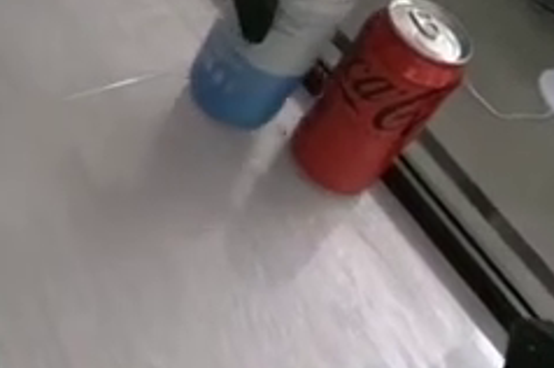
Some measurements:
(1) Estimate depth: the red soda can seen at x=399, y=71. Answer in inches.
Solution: 16.8 inches.
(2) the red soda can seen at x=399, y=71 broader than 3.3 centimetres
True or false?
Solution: True.
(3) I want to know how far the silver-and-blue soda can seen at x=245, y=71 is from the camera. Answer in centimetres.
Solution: 46.8 centimetres.
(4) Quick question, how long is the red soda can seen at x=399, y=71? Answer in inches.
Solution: 5.0 inches.
